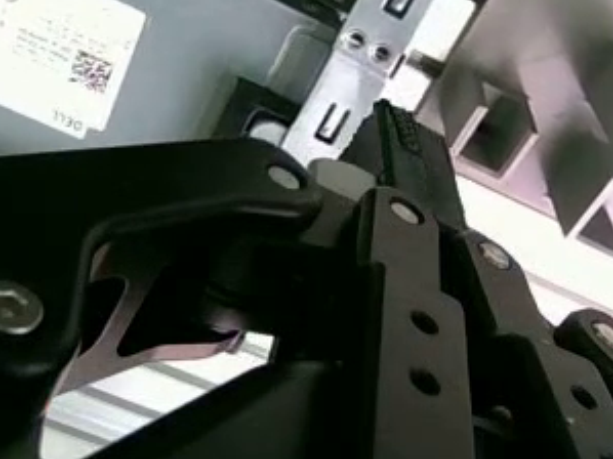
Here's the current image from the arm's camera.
[request] What's the range from the camera to point (538, 1)? Use a full sentence.
[reply] Point (538, 1) is at a depth of 0.346 meters.
[request] Does point (505, 287) sit beyond the 0.079 meters mark from the camera?
[reply] Yes
[request] Can you measure point (275, 425) to point (232, 259)? Use a full sentence.
[reply] Between point (275, 425) and point (232, 259), the distance is 0.033 meters.
[request] Tell me the distance from the viewpoint to point (437, 201). Use a full sentence.
[reply] By my estimate, point (437, 201) is 0.136 meters from the camera.
[request] What is the distance between the camera and point (527, 316)? Use a full sentence.
[reply] Relative to the camera, point (527, 316) sits at a depth of 0.116 meters.
